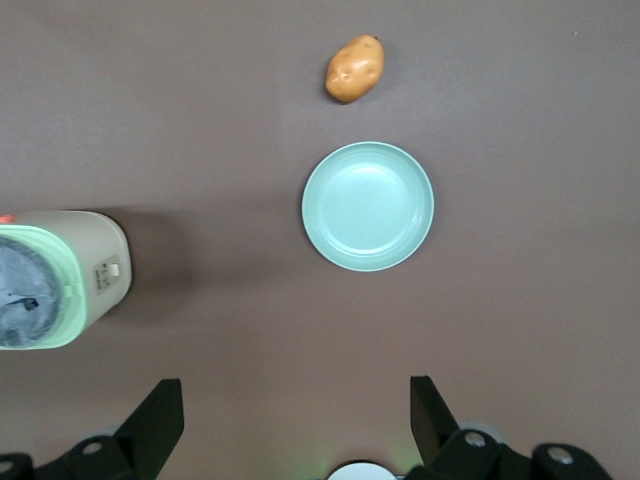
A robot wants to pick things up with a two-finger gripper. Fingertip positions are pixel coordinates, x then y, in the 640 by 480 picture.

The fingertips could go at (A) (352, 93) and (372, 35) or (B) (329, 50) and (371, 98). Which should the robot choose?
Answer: B

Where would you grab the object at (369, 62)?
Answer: [[336, 45], [374, 95]]

